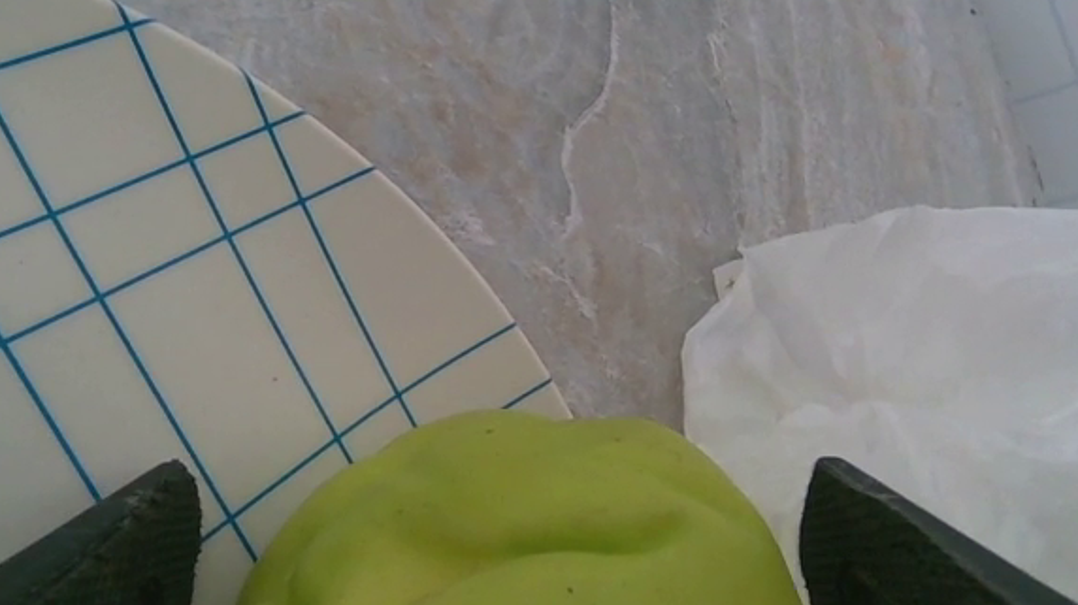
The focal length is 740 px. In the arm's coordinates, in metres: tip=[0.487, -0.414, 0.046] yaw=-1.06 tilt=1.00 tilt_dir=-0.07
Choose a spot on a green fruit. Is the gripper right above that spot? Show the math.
Green fruit: pixel (530, 583)
Spot straight below the gripper: (499, 500)
Gap right in the picture: about -0.017 m, after correcting for the viewing angle (in raw pixels, the point is right of the landing spot)
Gap up in the picture: about -0.006 m
Picture right, in the arm's axes = (cos(yaw), sin(yaw)) = (cos(-1.06), sin(-1.06)) = (0.489, -0.872)
Picture up, in the arm's axes = (-sin(yaw), cos(yaw)) = (0.872, 0.489)
Move = gap right * picture right + gap up * picture up = -0.017 * (0.489, -0.872) + (-0.006) * (0.872, 0.489) = (-0.014, 0.012) m
New position = tip + move = (0.487, -0.414) + (-0.014, 0.012) = (0.473, -0.402) m
Distance to move = sqrt((-0.014)^2 + 0.012^2) = 0.018 m
Lined up (within 0.02 m)? 0.018 < 0.02, so yes
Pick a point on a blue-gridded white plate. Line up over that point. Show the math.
Blue-gridded white plate: pixel (97, 225)
Spot straight below the gripper: (499, 500)
Gap right in the picture: about -0.045 m
Gap up in the picture: about 0.036 m
Picture right, in the arm's axes = (cos(yaw), sin(yaw)) = (cos(-1.06), sin(-1.06)) = (0.489, -0.872)
Picture up, in the arm's axes = (-sin(yaw), cos(yaw)) = (0.872, 0.489)
Move = gap right * picture right + gap up * picture up = -0.045 * (0.489, -0.872) + 0.036 * (0.872, 0.489) = (0.009, 0.057) m
New position = tip + move = (0.487, -0.414) + (0.009, 0.057) = (0.496, -0.357) m
Distance to move = sqrt(0.009^2 + 0.057^2) = 0.058 m
Lined up already (within 0.02 m)? 0.058 >= 0.02, so no
